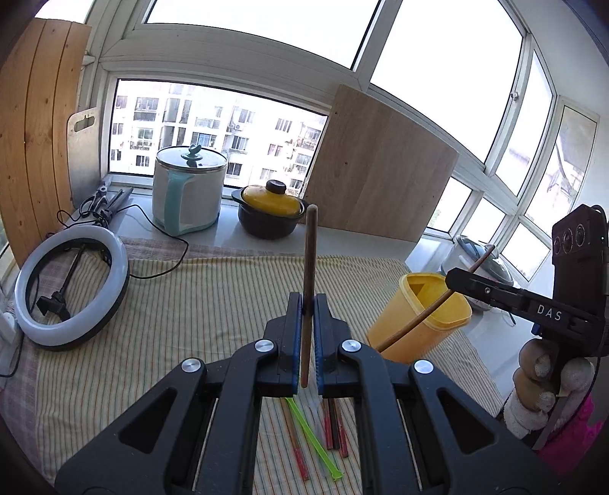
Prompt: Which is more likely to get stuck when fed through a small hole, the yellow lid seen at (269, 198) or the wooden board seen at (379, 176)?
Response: The wooden board.

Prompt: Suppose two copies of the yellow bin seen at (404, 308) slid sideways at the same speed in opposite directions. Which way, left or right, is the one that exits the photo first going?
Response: Right.

